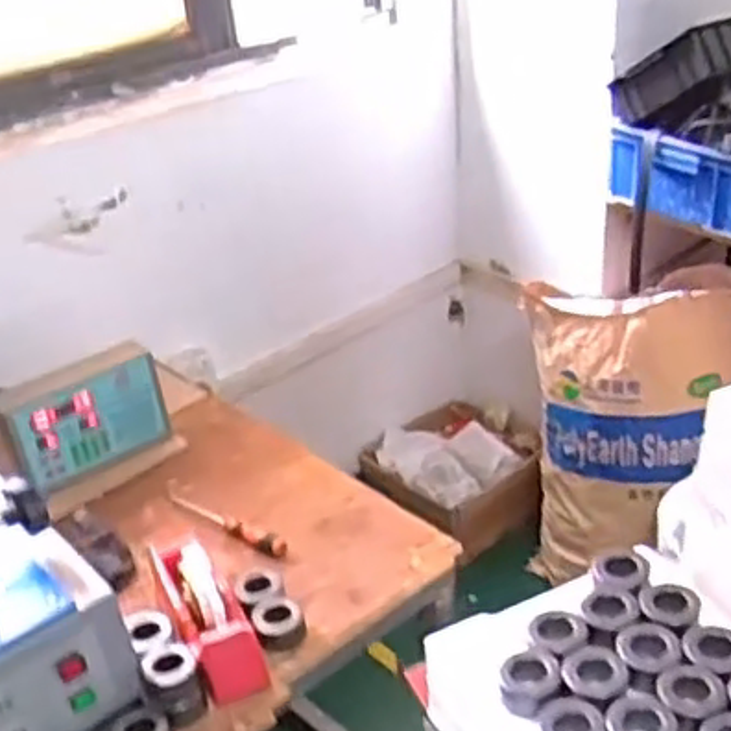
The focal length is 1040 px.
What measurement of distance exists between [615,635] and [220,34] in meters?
1.31

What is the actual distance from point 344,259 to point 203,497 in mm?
791

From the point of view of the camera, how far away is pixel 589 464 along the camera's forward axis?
193.8cm

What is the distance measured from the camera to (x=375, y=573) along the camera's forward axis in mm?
1332

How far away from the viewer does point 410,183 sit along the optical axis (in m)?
2.18

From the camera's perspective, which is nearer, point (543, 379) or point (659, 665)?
point (659, 665)

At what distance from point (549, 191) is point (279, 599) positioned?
1.14 m

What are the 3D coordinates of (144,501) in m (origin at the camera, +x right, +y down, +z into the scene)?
(-0.307, 0.195, 1.485)

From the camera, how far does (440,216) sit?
7.338ft

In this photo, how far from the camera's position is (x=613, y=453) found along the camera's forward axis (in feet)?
6.28

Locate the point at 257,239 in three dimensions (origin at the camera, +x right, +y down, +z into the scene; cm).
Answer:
(-19.1, -22.1, 197.8)

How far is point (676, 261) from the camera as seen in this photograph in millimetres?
2136

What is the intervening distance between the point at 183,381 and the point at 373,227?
1.793ft

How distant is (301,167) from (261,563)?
0.90 m

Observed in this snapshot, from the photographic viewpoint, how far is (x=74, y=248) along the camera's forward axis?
1731mm

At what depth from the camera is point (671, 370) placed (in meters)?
1.89

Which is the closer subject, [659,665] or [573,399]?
[659,665]

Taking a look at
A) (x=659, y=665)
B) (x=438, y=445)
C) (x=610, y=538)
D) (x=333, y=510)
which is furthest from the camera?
(x=438, y=445)

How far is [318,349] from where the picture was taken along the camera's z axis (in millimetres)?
2156

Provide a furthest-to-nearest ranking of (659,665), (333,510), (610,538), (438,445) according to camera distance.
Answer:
(438,445) → (610,538) → (333,510) → (659,665)

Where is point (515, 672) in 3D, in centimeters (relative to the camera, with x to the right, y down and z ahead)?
(14.2, 29.1, 94.9)

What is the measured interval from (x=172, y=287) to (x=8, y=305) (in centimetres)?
29.6
